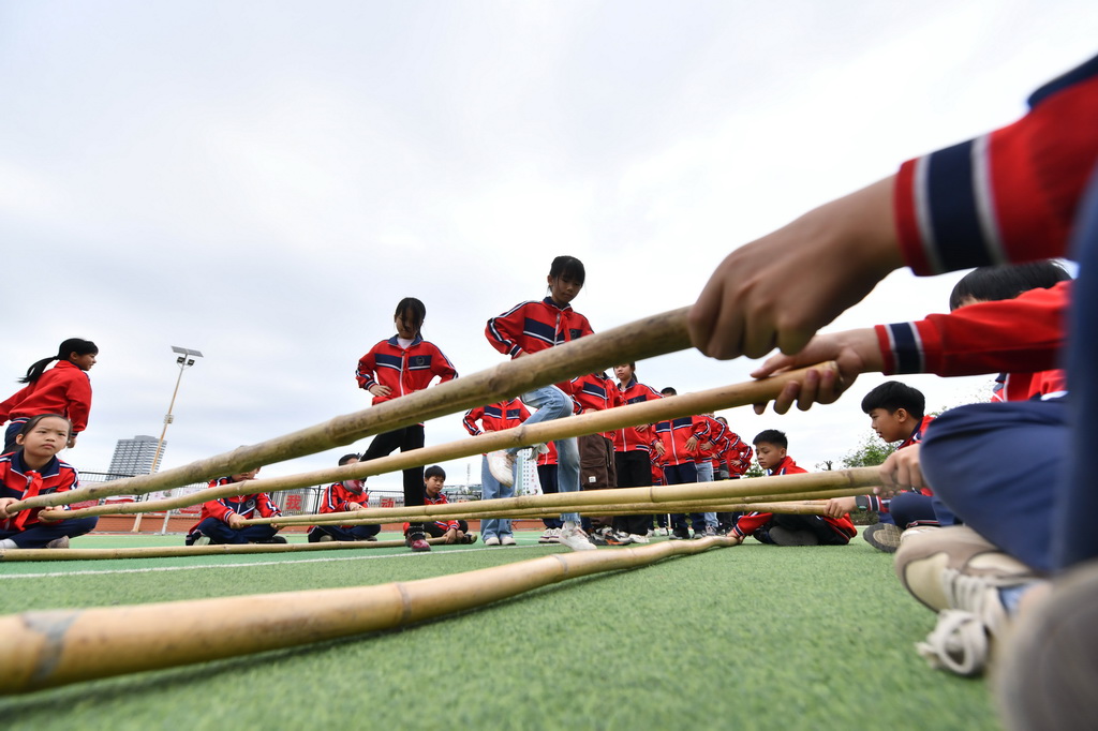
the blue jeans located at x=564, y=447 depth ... 2.886 metres.
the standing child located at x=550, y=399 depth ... 2.786 metres.
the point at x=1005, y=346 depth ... 1.060 metres.
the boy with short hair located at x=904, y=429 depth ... 2.561 metres.
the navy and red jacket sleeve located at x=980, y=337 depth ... 1.074 metres.
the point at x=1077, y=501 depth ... 0.565 metres.
